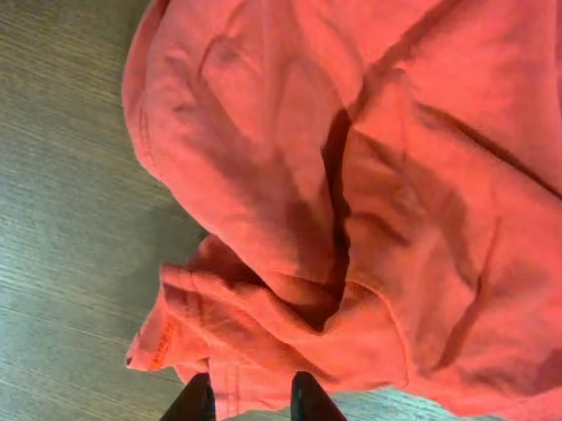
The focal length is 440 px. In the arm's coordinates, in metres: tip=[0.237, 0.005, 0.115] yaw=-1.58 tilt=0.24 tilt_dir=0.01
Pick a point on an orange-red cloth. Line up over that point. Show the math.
Orange-red cloth: pixel (414, 148)
Going straight down, the gripper lands at: (255, 274)
Gap right in the image ≈ 0.070 m
Gap up in the image ≈ 0.053 m
Image right, in the arm's axes = (cos(yaw), sin(yaw)) = (cos(-1.58), sin(-1.58)) = (-0.009, -1.000)
Image up, in the arm's axes = (-sin(yaw), cos(yaw)) = (1.000, -0.009)
Move = gap right * image right + gap up * image up = 0.070 * (-0.009, -1.000) + 0.053 * (1.000, -0.009) = (0.052, -0.070) m
Target = tip + move = (0.237, 0.005) + (0.052, -0.070) = (0.289, -0.065) m
Length of the move = sqrt(0.052^2 + (-0.070)^2) = 0.087 m
Lined up before the move (within 0.02 m)? 0.087 >= 0.02, so no
